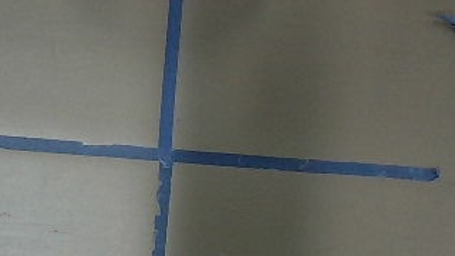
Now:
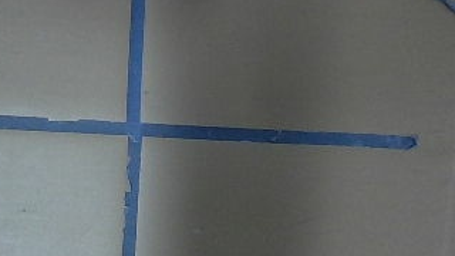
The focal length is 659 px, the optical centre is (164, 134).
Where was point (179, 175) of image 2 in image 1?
[208, 201]
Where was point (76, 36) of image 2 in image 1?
[112, 63]
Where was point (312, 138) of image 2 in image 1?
[337, 168]
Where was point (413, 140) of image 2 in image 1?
[434, 172]
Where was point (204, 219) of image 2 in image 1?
[230, 244]
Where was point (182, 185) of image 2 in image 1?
[211, 211]
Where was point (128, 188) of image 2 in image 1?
[158, 212]
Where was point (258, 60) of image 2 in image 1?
[287, 91]
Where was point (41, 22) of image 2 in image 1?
[79, 49]
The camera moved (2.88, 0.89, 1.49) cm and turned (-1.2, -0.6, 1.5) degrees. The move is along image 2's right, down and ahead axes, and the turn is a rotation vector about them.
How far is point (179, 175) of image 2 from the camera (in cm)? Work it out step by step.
Same point in image 1: (208, 201)
Lens distortion: small
Without the rotation = (208, 201) rotated by (1.2, 0.6, -1.5) degrees = (216, 186)
Shift in x = 216 − 179 = 37 px
Pixels from centre = 216 − 164 = 52 px
Depth = (focal length × move right − pixels from centre × move ahead) ÷ shift = (659 × 2.88 − 52 × 1.49) ÷ 37 = (1897.92 − 77.48) ÷ 37 = 1820.44 ÷ 37 = 49.2 cm
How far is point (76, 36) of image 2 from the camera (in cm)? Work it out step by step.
Same point in image 1: (112, 63)
Lens distortion: small
Without the rotation = (112, 63) rotated by (1.2, 0.6, -1.5) degrees = (117, 50)
Shift in x = 117 − 76 = 41 px
Pixels from centre = 117 − 164 = -47 px
Depth = (focal length × move right − pixels from centre × move ahead) ÷ shift = (659 × 2.88 − (-47) × 1.49) ÷ 41 = (1897.92 − (-70.03)) ÷ 41 = 1967.95 ÷ 41 = 48.0 cm
